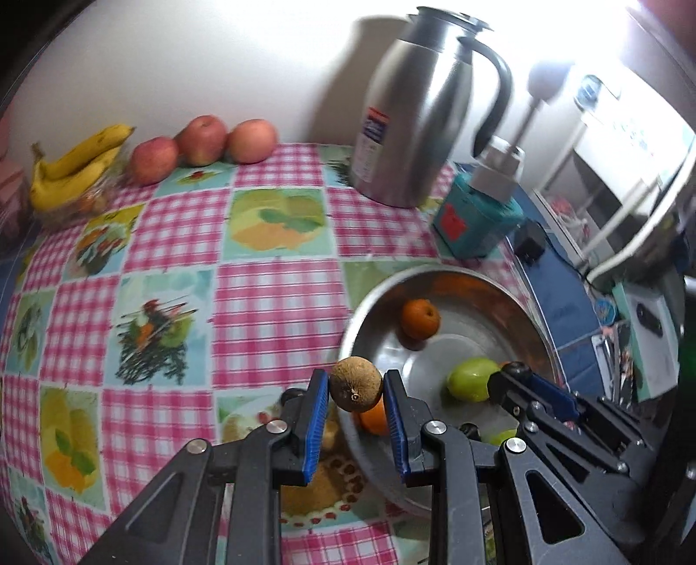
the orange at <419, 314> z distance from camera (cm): 23
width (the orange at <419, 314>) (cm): 4
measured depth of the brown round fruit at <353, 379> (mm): 111
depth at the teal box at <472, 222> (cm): 27
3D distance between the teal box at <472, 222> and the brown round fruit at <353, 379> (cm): 24
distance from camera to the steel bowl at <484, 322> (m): 0.27
